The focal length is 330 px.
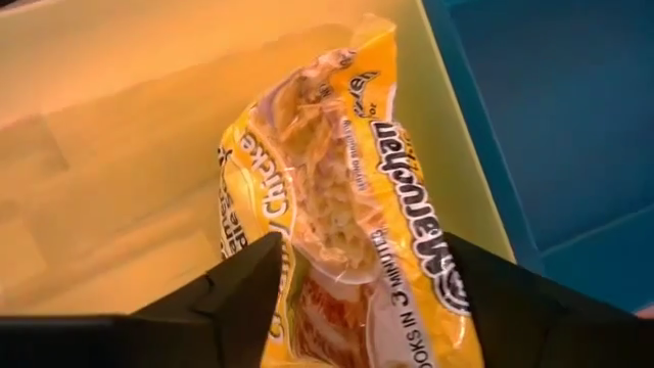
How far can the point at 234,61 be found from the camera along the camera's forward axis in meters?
0.19

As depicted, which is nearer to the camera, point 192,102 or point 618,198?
point 192,102

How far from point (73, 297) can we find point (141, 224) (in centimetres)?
5.5

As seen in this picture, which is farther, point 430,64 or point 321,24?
point 321,24

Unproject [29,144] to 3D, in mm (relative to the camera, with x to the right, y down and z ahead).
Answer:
(-168, -24, 183)

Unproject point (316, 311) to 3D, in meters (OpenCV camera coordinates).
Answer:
(-0.004, 0.035, 0.095)

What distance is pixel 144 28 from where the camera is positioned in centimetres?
18.8

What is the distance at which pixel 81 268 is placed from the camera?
0.604ft

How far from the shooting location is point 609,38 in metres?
0.21

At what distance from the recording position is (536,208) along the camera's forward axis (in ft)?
0.68

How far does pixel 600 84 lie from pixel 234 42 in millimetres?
232

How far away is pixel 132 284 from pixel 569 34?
1.011 feet

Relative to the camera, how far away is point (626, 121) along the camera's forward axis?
212 millimetres

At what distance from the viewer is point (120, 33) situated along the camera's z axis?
187 millimetres

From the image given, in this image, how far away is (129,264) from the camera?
7.33 inches

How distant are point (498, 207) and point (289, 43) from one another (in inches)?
5.69

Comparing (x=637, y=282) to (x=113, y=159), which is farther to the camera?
(x=637, y=282)
